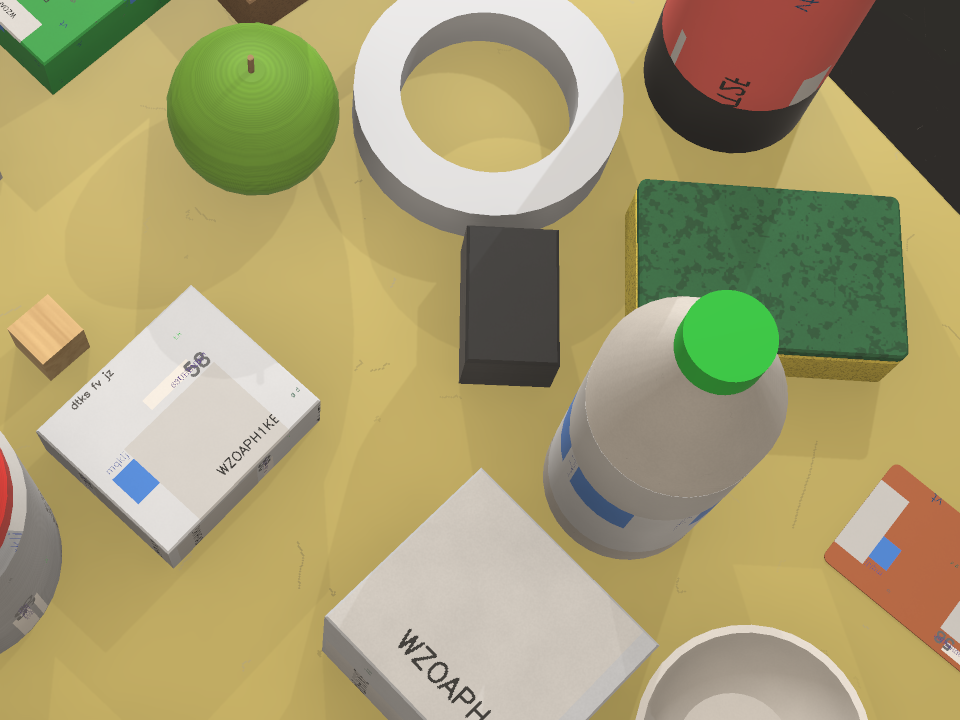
Q1. Compute the depth difference, the sponge at <782, 263> minus the bottle at <666, 422>. Give it in m.
A1. 0.140 metres

Q2. Distance, the bottle at <666, 422> to the block at <49, 337>, in m?
A2. 0.255 metres

Q3. How far apart are point <316, 597> and point <364, 562> in real space, point to point, in m?
A3. 0.023 metres

Q4. Is distance camera to the block at <49, 337> smaller than 1 metre? Write 1 for yes and 0 for no.
A4. 1

Q5. Is point <841, 78> farther from the camera than point <316, 597>? Write 1 for yes and 0 for no.
A5. 1

Q6. Give me the depth of point <544, 436>. Give it in m.
A6. 0.652 metres

Q7. Work out how far point <630, 518> is from the camera's viewpoint. Give it in m.
A7. 0.579 metres

